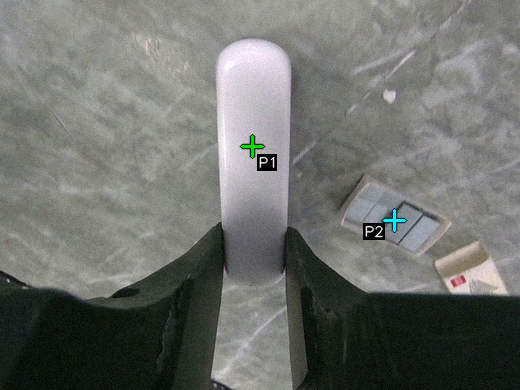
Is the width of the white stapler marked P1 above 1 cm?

yes

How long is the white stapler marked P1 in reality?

9.8 cm

